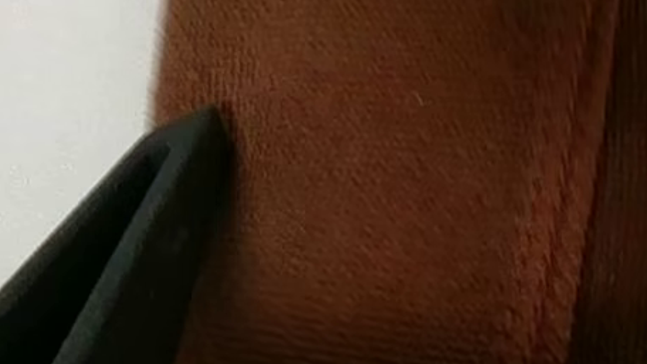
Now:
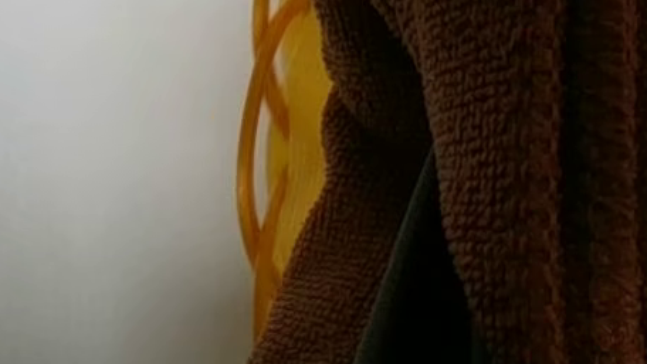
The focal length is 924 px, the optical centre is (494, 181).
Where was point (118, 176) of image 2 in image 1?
out of view
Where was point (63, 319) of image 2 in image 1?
out of view
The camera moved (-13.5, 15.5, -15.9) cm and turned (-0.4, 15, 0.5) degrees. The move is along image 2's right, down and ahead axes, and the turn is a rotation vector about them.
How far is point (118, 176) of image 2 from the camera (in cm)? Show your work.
In image 1: out of view, so can't triangulate
Estimated depth ≈ 19.4 cm
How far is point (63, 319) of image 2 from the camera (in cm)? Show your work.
In image 1: out of view, so can't triangulate
Estimated depth ≈ 18.5 cm
